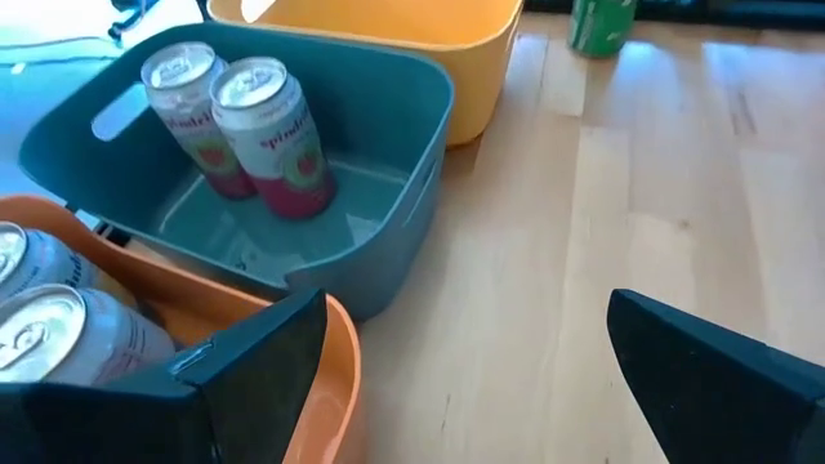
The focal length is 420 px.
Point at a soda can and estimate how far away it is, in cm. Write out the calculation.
Position in the image: (600, 21)
Endpoints: (570, 29), (630, 29)
Size in the image = 630 - 570 = 60 px
Real size ≈ 6.3 cm
Depth = focal length * real size / size in the image = 420 * 6.3 / 60 = 44.1 cm
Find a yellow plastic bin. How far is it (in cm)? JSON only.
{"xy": [459, 31], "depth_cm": 47.1}
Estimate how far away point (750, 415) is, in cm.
6.4
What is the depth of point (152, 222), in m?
0.38
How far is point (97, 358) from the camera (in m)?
0.20
